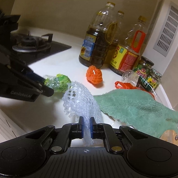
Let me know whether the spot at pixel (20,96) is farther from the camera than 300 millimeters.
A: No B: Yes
A: No

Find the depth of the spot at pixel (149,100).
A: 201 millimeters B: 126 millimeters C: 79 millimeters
A: 201 millimeters

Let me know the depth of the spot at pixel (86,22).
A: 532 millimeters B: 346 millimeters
A: 532 millimeters

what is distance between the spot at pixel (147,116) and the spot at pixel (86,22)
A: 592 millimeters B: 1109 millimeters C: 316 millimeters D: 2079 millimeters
A: 592 millimeters

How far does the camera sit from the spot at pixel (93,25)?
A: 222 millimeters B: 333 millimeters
B: 333 millimeters

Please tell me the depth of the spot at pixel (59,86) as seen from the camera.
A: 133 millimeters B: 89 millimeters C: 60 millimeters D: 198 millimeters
D: 198 millimeters

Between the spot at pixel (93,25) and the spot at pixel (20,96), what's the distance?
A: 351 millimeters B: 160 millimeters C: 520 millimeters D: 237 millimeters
A: 351 millimeters

